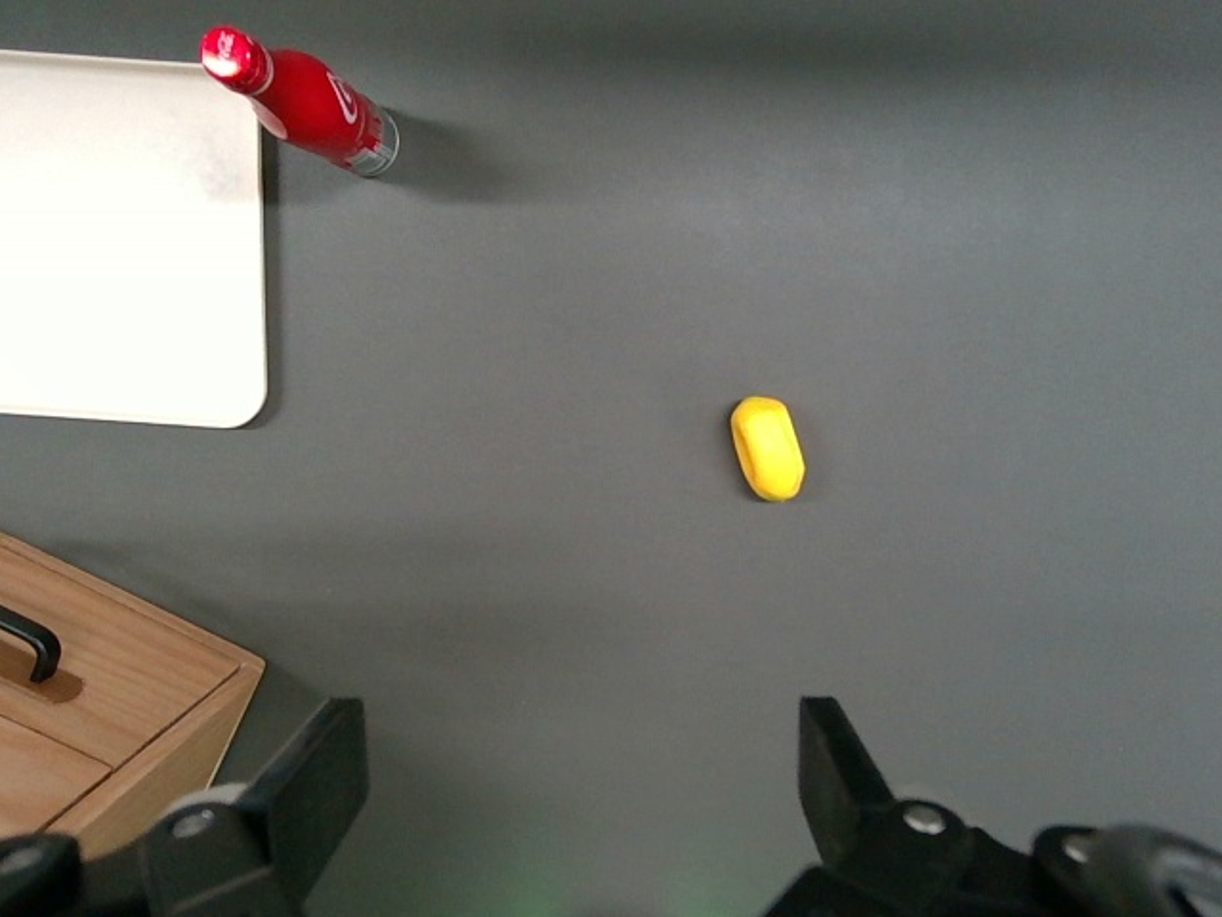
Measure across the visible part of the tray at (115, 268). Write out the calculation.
Physical span ~ 27.0 cm
Edges: (133, 60), (133, 421)
Span in pixels = 421 - 60 = 361 px
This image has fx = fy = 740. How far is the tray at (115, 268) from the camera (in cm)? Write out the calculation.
Depth = focal length * physical span / span in pixels = 740 * 27.0 / 361 = 55.3 cm
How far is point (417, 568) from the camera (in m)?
0.607
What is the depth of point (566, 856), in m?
0.657
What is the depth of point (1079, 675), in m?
0.620
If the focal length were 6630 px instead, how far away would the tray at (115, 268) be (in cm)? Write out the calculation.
Depth = focal length * physical span / span in pixels = 6630 * 27.0 / 361 = 495.9 cm
